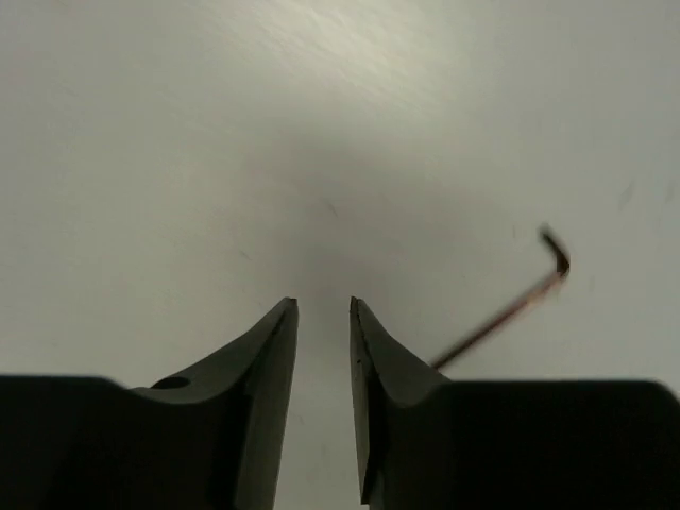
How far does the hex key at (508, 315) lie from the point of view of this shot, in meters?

0.262 meters

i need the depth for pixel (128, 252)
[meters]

0.254 meters

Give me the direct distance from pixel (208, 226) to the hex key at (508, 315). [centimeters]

19.3 centimeters

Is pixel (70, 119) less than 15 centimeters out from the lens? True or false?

False

